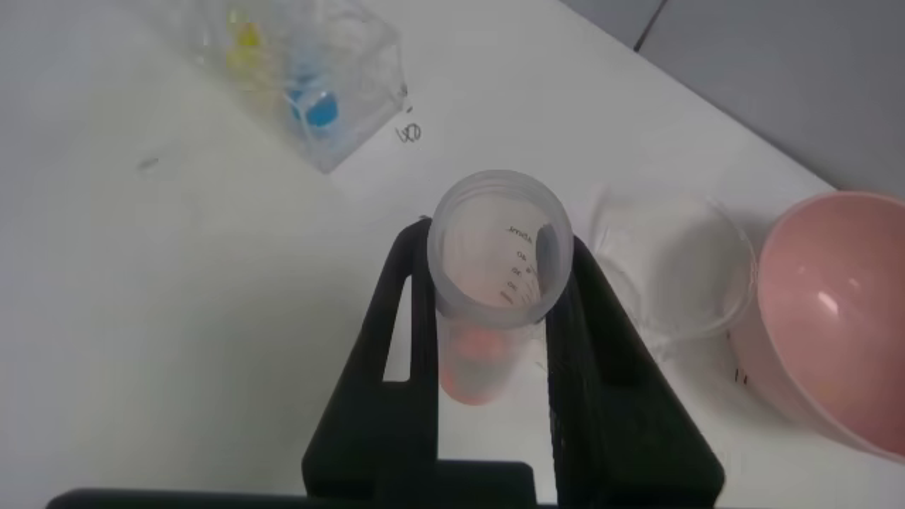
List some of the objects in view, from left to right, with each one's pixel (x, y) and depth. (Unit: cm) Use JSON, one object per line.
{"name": "clear plastic cup", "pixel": [676, 262], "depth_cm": 32.5}
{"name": "pink bowl", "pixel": [823, 342], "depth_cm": 30.0}

